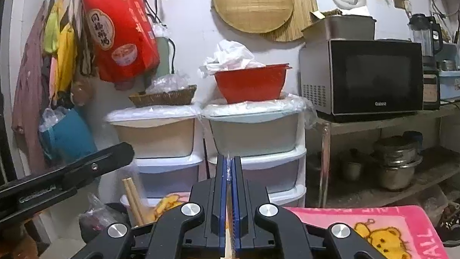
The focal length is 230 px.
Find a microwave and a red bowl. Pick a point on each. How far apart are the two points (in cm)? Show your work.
Microwave: pixel (349, 79), depth ≈ 71.9 cm
Red bowl: pixel (263, 83), depth ≈ 77.8 cm
Gap across the image ≈ 29.7 cm
Depth gap = 77.8 - 71.9 = 5.9 cm
Total distance = √(gap across the image² + depth gap²) = √(29.7² + 5.9²) = 30.3 cm
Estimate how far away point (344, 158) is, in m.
1.018
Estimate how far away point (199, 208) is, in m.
0.081
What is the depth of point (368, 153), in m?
1.085
